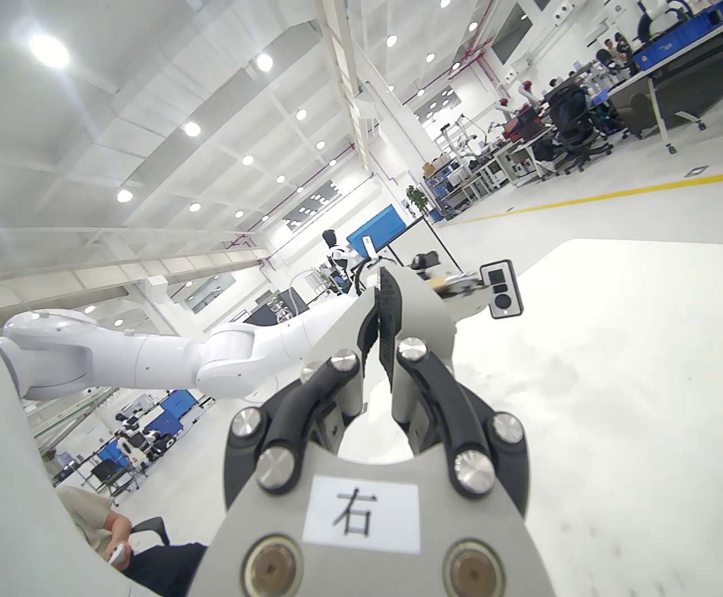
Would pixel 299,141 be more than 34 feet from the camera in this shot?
no

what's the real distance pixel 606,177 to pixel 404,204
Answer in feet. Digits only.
12.1

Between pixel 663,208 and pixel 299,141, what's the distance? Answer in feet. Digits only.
16.6

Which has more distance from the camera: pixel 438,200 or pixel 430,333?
pixel 438,200

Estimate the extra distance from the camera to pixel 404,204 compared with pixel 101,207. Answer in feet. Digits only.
8.6

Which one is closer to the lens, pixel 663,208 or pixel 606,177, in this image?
pixel 663,208

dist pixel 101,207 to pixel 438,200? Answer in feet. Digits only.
17.6

